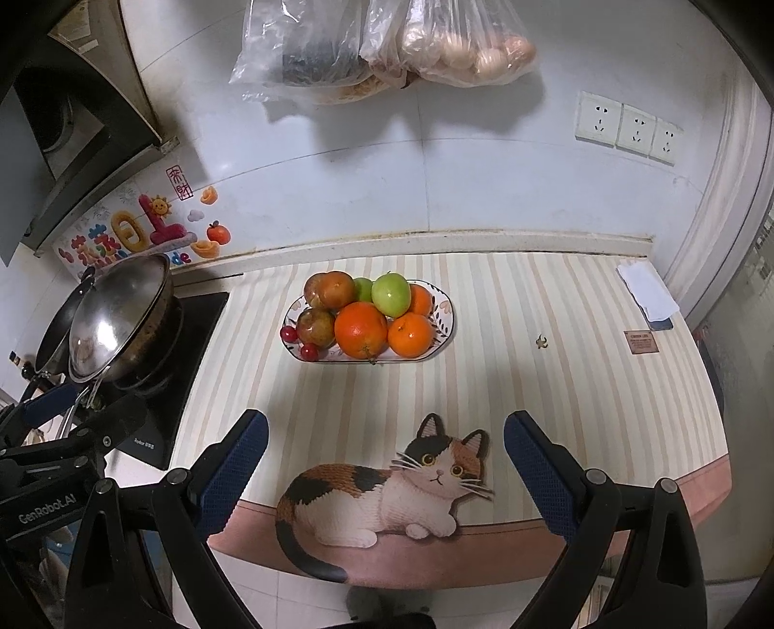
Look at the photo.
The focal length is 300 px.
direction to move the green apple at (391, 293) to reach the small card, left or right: right
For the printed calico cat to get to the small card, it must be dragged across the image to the right.
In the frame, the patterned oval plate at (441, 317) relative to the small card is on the left.
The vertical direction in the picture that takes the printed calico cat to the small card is up.
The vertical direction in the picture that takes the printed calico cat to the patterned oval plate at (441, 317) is up.
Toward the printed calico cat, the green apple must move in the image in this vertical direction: down.
